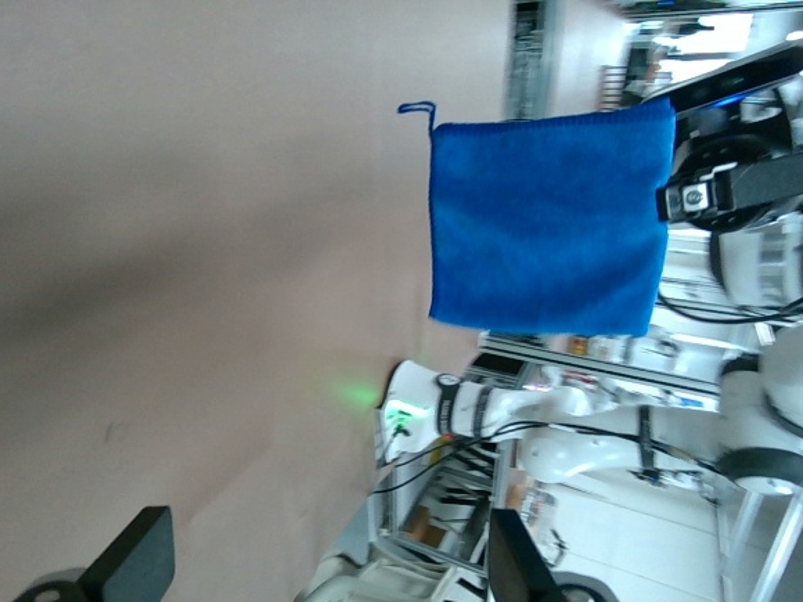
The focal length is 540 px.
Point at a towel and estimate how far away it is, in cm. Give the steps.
Position in the image: (548, 235)
Edge pixels: (431, 220), (656, 217)
Apparent span = sqrt((656 - 431)**2 + (220 - 217)**2) = 225 px
Actual span ~ 12.2 cm
Depth = focal length * actual span / apparent span = 540 * 12.2 / 225 = 29.3 cm
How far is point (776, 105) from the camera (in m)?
0.306
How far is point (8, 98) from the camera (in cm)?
39.5
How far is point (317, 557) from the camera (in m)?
0.987
